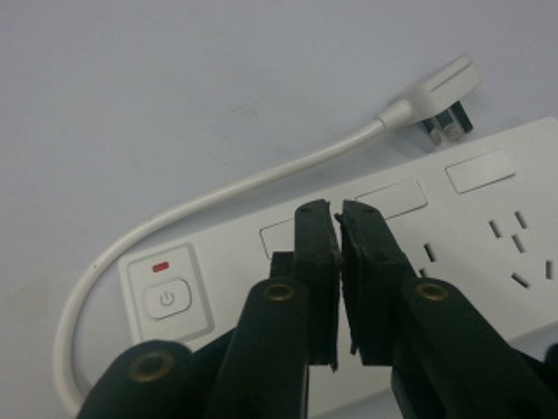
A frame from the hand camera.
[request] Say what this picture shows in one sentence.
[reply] Dark gripper fingers are held over a white power strip with its cord and plug lying on a pale surface.
[request] For my depth test, please say which of the spot at pixel x=224, y=219 and the strip located at x=544, y=236 is the farther object.
[reply] the spot at pixel x=224, y=219
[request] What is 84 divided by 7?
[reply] 84 divided by 7 is 12.
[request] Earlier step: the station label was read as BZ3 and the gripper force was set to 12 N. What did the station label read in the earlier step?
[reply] BZ3
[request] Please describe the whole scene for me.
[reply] A white power strip lies on a pale, plain surface, with its cord curving around to a plug near the top right. The strip has a power button with a small red light or marker above it, and several socket openings. Dark gripper jaws reach in from the bottom and cover part of the strip.
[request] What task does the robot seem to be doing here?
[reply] Reaching toward a power strip
